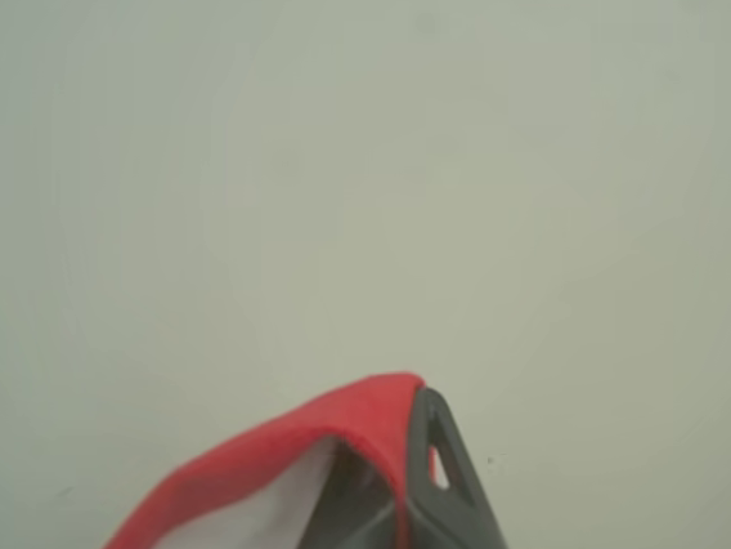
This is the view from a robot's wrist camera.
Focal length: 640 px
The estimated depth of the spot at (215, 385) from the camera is 54.3 centimetres.
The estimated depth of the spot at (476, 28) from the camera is 47.4 centimetres.
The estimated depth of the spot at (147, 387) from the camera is 54.2 centimetres.
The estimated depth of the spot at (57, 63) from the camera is 48.2 centimetres.
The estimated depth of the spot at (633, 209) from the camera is 50.0 centimetres.
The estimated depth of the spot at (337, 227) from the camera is 51.3 centimetres.
